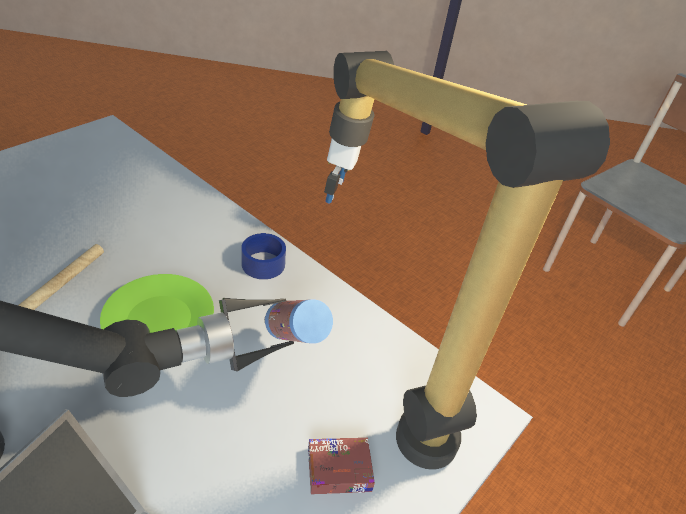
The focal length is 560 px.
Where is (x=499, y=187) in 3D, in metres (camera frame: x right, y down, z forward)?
(0.162, -0.072, 0.580)

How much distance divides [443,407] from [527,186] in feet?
1.25

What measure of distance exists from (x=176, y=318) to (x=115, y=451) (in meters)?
0.27

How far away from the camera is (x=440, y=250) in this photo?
2.57m

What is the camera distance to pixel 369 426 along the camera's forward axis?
3.028 ft

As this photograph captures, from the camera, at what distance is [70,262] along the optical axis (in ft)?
3.67

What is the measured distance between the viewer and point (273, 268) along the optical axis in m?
1.13

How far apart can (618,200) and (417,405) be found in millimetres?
1726

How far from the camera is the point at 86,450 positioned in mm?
704

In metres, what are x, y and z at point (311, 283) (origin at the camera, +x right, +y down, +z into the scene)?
(-0.066, 0.055, 1.154)

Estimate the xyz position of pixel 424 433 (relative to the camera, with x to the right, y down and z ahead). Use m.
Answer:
(0.118, 0.256, 0.816)

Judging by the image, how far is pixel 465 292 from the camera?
0.67m

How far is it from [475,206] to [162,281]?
2.07 meters

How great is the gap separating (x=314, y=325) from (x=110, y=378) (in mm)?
296

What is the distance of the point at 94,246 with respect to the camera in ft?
3.69

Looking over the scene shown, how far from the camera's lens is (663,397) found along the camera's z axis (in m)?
2.09

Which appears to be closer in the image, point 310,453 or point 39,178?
point 310,453

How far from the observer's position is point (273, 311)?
91.5 centimetres

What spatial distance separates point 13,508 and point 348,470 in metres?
0.44
